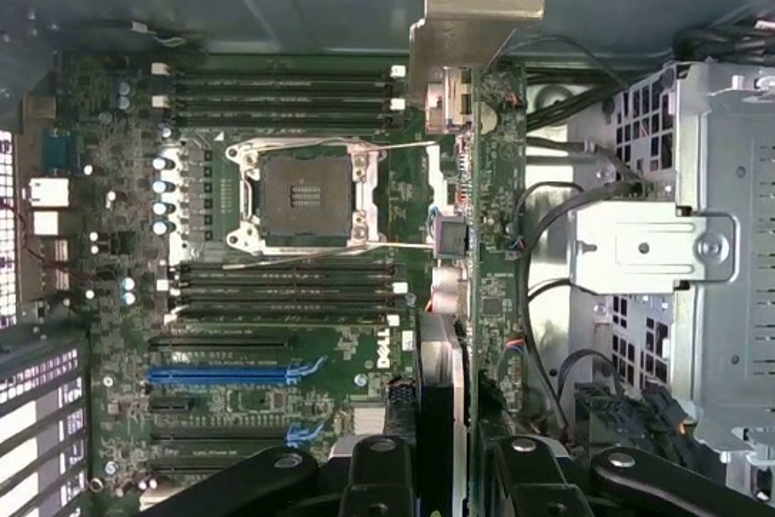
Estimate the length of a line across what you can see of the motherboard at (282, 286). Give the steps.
Physical size ~ 29.6 cm
Opposite edges: (45, 291), (512, 282)
Size in pixels = sqrt((512 - 45)**2 + (291 - 282)**2) = 467 px
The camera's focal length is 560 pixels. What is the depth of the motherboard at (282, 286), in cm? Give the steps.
Depth = focal length * physical size / size in pixels = 560 * 29.6 / 467 = 35.5 cm
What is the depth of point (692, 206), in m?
0.295
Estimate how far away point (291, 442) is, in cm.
36.0
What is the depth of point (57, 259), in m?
0.347
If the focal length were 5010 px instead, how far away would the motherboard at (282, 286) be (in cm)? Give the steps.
Depth = focal length * physical size / size in pixels = 5010 * 29.6 / 467 = 317.6 cm
